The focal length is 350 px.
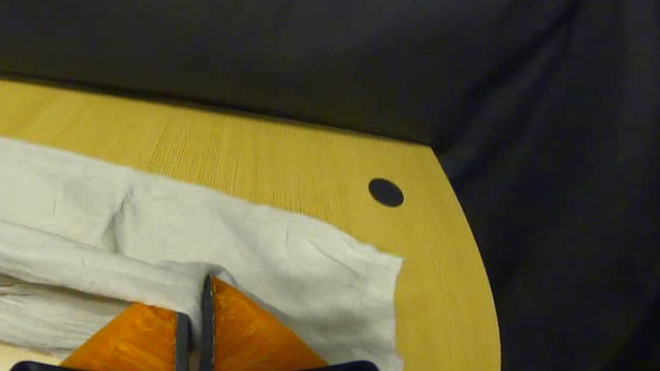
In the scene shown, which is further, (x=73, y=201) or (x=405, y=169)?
(x=405, y=169)

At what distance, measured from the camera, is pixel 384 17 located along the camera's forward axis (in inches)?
16.52

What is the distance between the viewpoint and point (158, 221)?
27.7 cm

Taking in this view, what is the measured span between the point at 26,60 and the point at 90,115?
0.171m

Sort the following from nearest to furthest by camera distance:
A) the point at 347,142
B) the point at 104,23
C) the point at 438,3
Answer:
1. the point at 104,23
2. the point at 438,3
3. the point at 347,142

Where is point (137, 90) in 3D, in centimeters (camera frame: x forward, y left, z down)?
(45.4, 29.5, -16.8)

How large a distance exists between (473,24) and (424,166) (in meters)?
0.275

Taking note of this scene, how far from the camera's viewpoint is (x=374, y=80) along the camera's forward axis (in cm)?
49.7

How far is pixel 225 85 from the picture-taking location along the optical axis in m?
0.465

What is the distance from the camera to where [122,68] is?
1.329ft

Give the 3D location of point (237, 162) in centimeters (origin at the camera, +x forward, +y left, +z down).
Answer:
(44.6, 12.3, -3.5)

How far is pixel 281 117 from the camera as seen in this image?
0.552 meters

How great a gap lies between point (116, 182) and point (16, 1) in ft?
1.173

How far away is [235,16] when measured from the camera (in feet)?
1.254

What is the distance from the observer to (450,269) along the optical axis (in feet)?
1.445

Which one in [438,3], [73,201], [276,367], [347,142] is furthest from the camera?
[347,142]

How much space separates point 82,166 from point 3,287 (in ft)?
0.741

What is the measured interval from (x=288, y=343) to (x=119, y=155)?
1.258 feet

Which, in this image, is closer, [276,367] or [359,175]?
[276,367]

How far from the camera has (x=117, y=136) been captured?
0.393 meters

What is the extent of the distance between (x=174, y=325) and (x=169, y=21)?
429mm

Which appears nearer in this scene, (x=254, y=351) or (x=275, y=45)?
(x=254, y=351)

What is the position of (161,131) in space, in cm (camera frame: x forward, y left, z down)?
(43.4, 23.6, -8.6)
